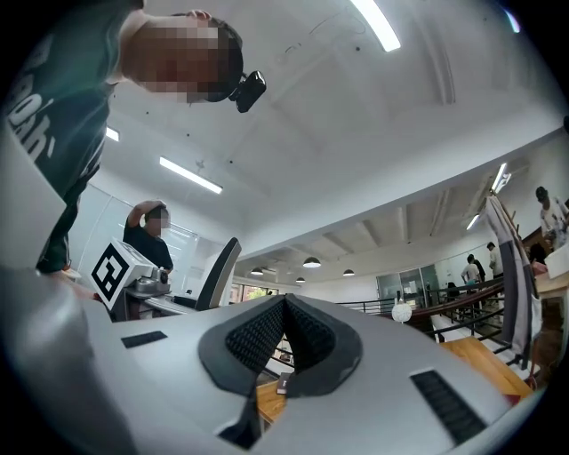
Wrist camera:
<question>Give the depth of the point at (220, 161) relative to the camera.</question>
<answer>8.6 feet</answer>
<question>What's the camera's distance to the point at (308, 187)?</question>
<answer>8.0 feet</answer>
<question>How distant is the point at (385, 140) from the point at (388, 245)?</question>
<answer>18.0 feet</answer>
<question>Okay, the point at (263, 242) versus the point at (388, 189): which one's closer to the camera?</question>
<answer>the point at (388, 189)</answer>
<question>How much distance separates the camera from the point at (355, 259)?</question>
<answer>20.2 feet</answer>
